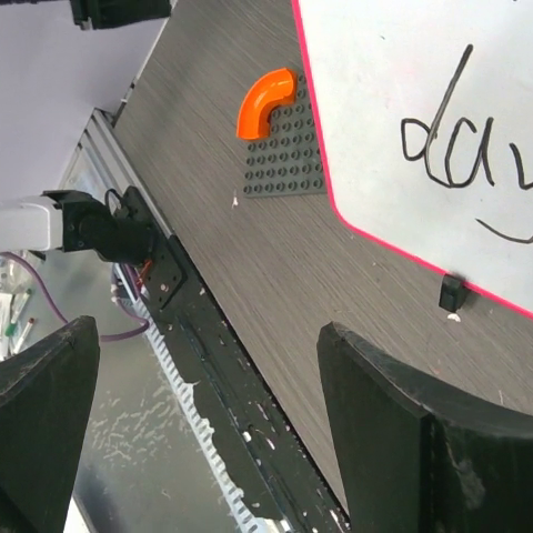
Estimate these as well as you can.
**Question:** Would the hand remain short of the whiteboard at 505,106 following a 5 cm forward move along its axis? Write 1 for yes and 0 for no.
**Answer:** 1

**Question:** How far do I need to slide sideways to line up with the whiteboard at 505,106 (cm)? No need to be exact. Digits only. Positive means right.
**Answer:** 15

